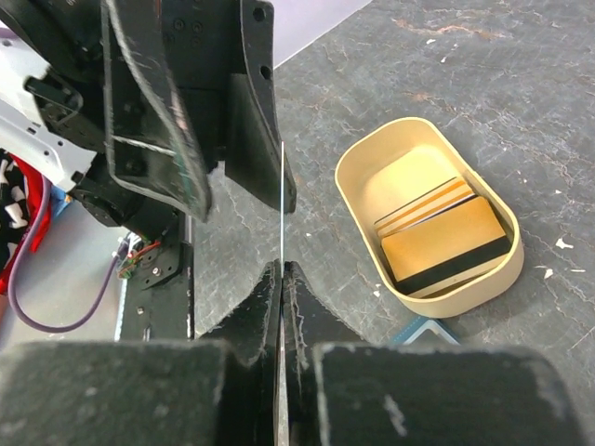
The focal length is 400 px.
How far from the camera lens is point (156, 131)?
0.649ft

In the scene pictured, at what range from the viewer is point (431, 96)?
444 mm

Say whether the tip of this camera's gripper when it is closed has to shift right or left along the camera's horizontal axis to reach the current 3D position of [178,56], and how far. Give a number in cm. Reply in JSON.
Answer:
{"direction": "left", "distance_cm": 5.8}

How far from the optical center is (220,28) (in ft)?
0.711

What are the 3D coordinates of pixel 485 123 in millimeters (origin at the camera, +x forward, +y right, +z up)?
(387, 179, 95)

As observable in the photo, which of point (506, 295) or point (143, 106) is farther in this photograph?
point (506, 295)

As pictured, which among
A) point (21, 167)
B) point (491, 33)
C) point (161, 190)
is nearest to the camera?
point (161, 190)

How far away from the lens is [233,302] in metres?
0.437

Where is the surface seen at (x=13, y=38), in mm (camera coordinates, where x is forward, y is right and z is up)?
(307, -223, 145)

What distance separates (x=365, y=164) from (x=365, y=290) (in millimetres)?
132

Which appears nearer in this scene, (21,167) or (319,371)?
(319,371)

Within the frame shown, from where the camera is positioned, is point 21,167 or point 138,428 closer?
point 138,428

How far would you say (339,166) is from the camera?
40.1 centimetres

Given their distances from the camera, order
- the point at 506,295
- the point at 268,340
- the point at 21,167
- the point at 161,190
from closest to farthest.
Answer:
the point at 268,340 < the point at 161,190 < the point at 506,295 < the point at 21,167

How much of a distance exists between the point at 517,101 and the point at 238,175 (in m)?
0.296

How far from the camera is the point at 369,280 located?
14.27 inches

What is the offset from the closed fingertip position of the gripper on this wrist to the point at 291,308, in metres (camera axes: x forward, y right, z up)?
(-0.053, 0.004, -0.003)

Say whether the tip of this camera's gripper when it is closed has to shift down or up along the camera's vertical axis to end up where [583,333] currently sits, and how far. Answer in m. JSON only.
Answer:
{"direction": "down", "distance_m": 0.053}

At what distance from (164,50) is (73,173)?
12.24 inches

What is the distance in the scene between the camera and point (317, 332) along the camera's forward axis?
0.082 metres

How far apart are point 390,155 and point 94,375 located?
404 millimetres

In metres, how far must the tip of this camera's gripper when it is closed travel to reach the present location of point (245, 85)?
0.109

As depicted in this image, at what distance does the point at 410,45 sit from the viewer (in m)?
0.513

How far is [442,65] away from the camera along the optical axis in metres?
0.461

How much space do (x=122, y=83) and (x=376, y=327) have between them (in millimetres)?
258

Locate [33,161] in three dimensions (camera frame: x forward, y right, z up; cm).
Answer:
(44.0, -29.6, 6.9)

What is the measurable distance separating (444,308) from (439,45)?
34.4 cm
